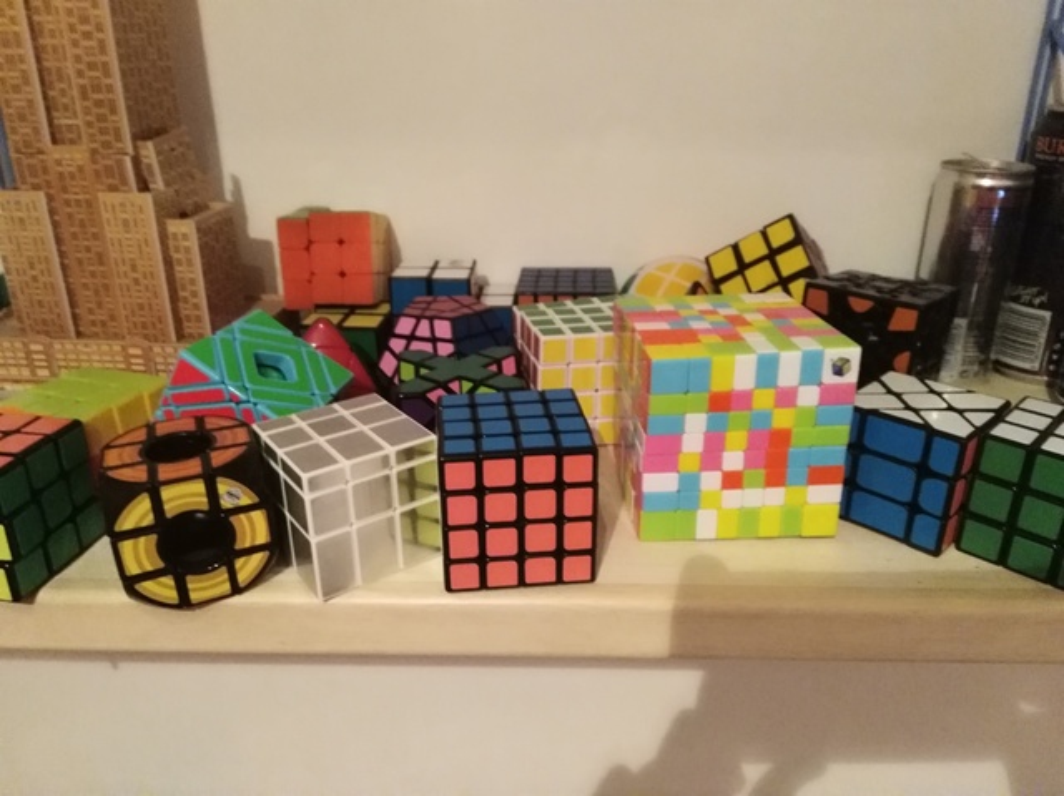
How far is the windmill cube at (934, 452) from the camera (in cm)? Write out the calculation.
Edges: (939, 382), (879, 533)
Real size: about 7.7 cm
Size in the image = sqrt((939 - 879)^2 + (533 - 382)^2) = 162 px
Focal length: about 800 px
Distance = focal length * real size / size in the image = 800 * 7.7 / 162 = 38.0 cm
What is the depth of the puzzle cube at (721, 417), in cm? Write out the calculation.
Edges: (617, 417), (853, 417)
Real size: about 11.2 cm
Size in the image = 853 - 617 = 236 px
Distance = focal length * real size / size in the image = 800 * 11.2 / 236 = 38.0 cm
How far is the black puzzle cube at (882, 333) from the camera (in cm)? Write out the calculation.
Edges: (801, 303), (956, 303)
Real size: about 9.4 cm
Size in the image = 956 - 801 = 155 px
Distance = focal length * real size / size in the image = 800 * 9.4 / 155 = 48.5 cm
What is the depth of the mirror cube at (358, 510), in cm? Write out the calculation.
Edges: (333, 402), (382, 578)
Real size: about 8.0 cm
Size in the image = sqrt((382 - 333)^2 + (578 - 402)^2) = 183 px
Distance = focal length * real size / size in the image = 800 * 8.0 / 183 = 35.0 cm
